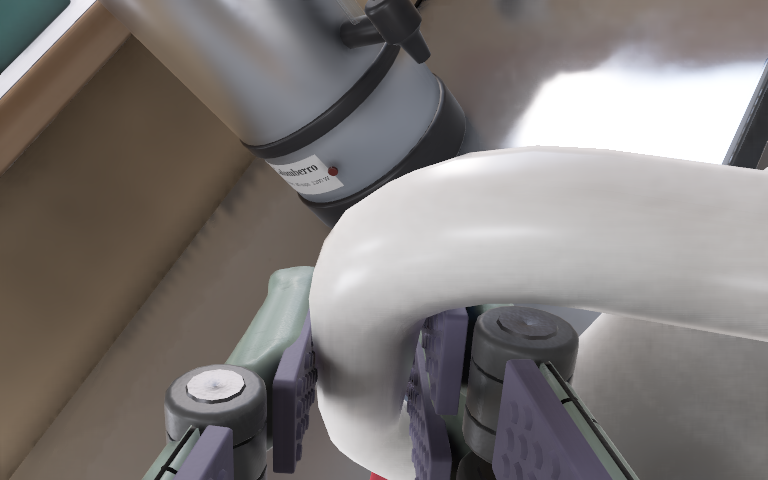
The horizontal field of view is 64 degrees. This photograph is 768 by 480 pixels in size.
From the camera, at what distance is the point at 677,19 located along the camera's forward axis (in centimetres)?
49.5

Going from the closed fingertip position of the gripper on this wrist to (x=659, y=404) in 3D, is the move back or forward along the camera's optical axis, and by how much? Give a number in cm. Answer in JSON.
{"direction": "back", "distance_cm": 3.1}

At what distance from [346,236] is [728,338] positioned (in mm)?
55

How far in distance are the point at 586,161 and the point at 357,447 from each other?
96 mm

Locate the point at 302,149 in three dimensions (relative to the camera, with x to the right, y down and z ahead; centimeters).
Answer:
(-6.7, -7.4, 50.9)

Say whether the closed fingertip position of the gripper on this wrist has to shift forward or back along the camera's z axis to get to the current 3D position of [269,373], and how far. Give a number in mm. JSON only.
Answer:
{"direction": "back", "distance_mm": 25}

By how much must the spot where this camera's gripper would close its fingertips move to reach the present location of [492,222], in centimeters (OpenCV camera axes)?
(1.6, -2.4, -5.8)

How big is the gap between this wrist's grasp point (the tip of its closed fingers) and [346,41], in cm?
37.6

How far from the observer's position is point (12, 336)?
711mm

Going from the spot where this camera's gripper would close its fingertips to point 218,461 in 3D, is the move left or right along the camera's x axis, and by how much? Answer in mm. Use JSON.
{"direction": "left", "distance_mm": 19}

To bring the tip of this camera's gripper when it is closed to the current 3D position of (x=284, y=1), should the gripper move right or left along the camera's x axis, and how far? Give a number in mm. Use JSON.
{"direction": "left", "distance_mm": 67}

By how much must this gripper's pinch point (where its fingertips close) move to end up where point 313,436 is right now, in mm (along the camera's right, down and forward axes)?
(-48, 121, 321)

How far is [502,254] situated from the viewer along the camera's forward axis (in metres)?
0.07

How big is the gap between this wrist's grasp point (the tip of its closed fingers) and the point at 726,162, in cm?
34.2

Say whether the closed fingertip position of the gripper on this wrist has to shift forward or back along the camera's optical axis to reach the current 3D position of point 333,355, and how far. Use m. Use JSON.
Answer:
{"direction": "back", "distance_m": 0.024}

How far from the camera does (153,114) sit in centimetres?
78.4

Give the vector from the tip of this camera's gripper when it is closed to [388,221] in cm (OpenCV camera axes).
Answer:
(0.4, -2.4, -5.0)

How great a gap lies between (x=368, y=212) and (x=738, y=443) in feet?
0.19

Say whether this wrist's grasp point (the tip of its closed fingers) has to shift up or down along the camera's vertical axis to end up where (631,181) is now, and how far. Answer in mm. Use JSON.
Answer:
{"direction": "up", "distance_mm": 28}

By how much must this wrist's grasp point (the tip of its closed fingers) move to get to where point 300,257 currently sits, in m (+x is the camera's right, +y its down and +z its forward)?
(-0.079, -0.004, 0.483)
